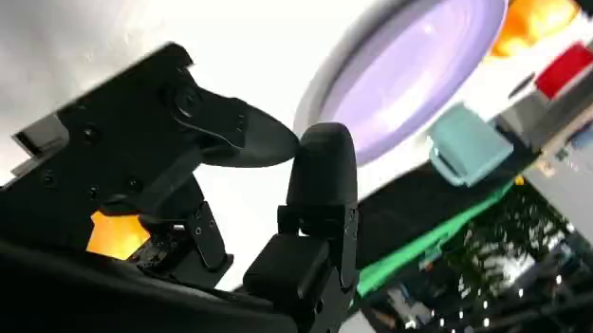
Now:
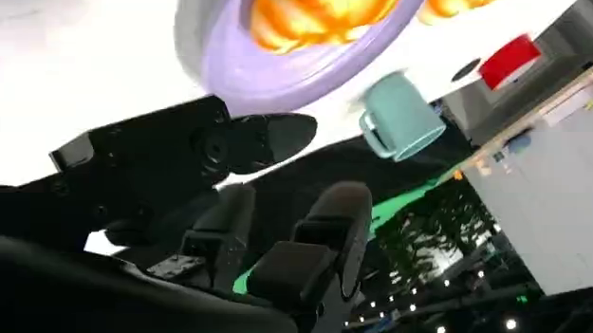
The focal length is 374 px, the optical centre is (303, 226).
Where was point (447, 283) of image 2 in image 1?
[521, 292]
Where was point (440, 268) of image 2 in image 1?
[512, 277]
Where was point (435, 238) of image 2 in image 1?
[501, 246]
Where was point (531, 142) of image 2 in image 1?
out of view
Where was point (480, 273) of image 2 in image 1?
[558, 279]
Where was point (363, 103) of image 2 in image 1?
[430, 135]
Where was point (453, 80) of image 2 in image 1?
[510, 96]
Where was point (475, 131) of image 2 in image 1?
[533, 133]
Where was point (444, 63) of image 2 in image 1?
[500, 83]
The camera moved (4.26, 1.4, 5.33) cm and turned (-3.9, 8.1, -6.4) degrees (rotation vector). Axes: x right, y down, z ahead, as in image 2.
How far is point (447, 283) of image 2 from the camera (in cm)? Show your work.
Same point in image 1: (521, 292)
Lens distortion: small
Corrected for the turn = (521, 292) rotated by (3.9, -8.1, 6.4) degrees = (447, 282)
Parallax in y = 282 − 283 = -1 px, too small to triangulate
Depth ≈ 469.8 cm
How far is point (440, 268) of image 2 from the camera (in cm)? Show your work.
Same point in image 1: (512, 277)
Lens distortion: small
Corrected for the turn = (512, 277) rotated by (3.9, -8.1, 6.4) degrees = (441, 267)
Parallax in x = 441 − 440 = 1 px, too small to triangulate
Depth ≈ 430.5 cm
